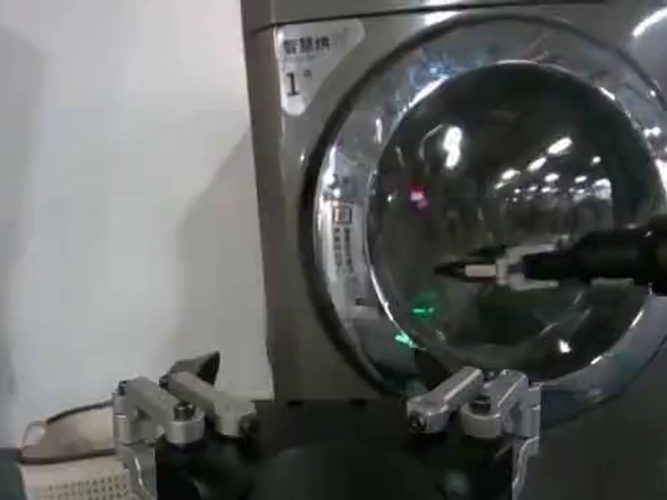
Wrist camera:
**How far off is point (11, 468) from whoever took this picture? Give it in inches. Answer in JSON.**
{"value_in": 47.3}

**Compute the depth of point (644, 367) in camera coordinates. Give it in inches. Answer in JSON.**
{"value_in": 26.1}

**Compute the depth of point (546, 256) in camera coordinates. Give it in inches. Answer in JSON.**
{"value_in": 16.6}

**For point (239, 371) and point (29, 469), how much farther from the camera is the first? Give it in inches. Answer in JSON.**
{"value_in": 23.5}

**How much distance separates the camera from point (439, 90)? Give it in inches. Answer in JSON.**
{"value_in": 24.6}

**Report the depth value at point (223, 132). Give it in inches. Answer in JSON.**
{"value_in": 52.8}

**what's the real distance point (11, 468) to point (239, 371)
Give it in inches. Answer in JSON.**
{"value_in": 27.5}

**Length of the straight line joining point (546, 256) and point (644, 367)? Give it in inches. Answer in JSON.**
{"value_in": 15.0}

